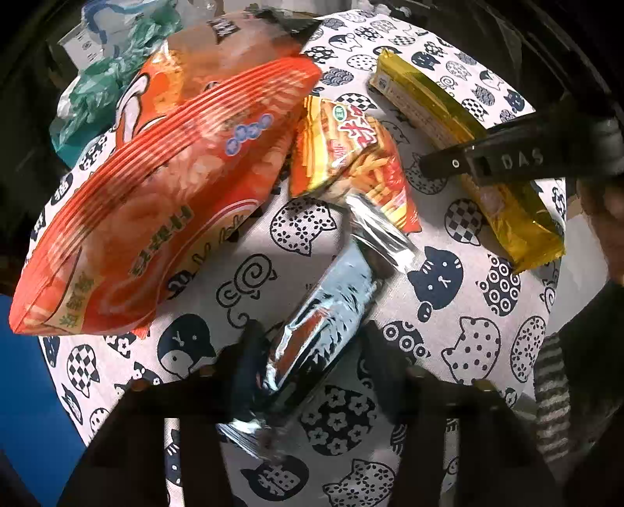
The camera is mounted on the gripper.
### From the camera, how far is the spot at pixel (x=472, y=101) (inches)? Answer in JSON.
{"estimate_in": 7.2}

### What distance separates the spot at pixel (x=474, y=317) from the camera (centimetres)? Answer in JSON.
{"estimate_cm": 11.5}

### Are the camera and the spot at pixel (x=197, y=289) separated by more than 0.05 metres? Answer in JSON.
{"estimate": true}

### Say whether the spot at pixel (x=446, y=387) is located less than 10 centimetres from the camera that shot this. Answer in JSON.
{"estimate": true}

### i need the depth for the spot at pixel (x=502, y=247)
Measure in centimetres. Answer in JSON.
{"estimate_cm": 12.8}

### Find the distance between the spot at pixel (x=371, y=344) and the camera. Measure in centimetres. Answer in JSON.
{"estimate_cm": 9.6}

